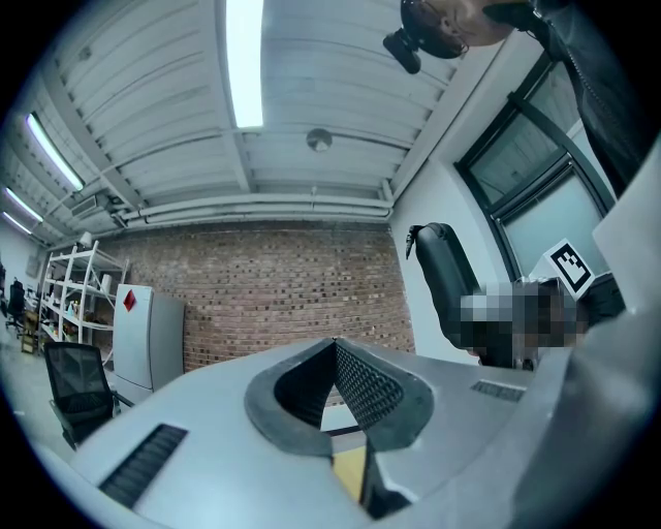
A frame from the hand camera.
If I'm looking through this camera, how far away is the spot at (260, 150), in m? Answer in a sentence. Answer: Along the camera's viewing axis, the spot at (260, 150) is 1.31 m out.
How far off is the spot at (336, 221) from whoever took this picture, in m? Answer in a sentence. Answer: Measured from the camera, the spot at (336, 221) is 2.05 m away.
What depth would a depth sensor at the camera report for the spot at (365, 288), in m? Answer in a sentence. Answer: The camera is separated from the spot at (365, 288) by 1.78 m.
